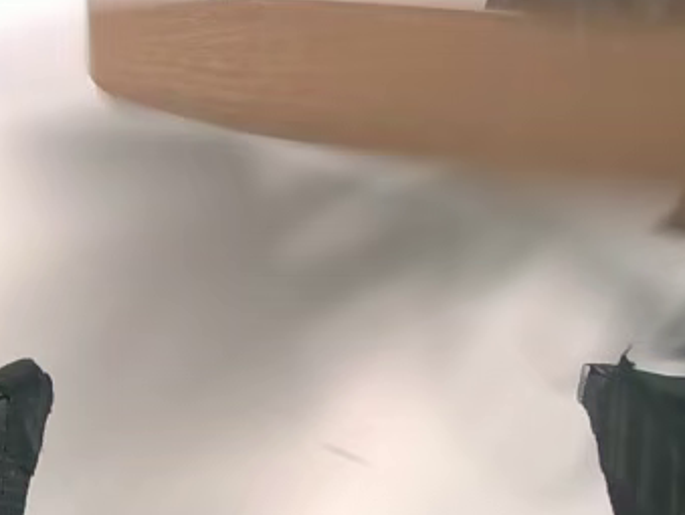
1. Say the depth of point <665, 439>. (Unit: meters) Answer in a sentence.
That's 0.086 m.
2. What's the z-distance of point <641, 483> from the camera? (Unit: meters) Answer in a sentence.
I'd estimate 0.090 m.
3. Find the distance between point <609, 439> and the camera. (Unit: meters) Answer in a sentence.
It's roughly 0.099 m from the lens.
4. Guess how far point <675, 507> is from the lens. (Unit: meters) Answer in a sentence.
Its depth is about 0.083 m.
